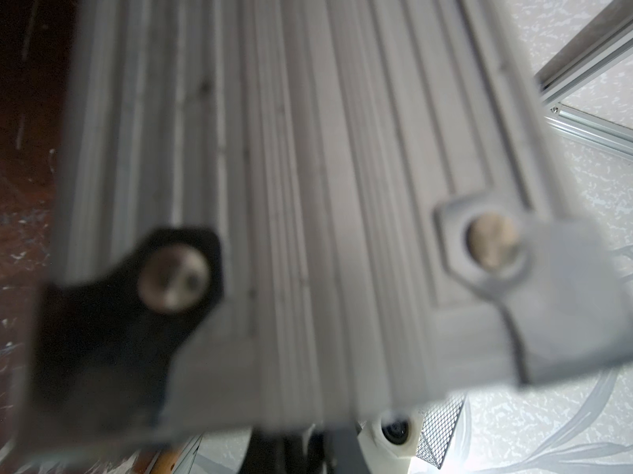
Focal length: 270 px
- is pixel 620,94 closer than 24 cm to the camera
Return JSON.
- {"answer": false}
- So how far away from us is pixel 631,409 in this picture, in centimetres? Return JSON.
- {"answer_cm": 48.5}
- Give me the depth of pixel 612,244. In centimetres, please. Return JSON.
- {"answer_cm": 50.6}
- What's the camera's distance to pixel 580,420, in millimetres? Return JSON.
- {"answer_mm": 490}
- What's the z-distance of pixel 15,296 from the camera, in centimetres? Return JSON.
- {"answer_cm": 11.3}
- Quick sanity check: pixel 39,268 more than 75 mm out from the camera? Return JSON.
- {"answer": true}
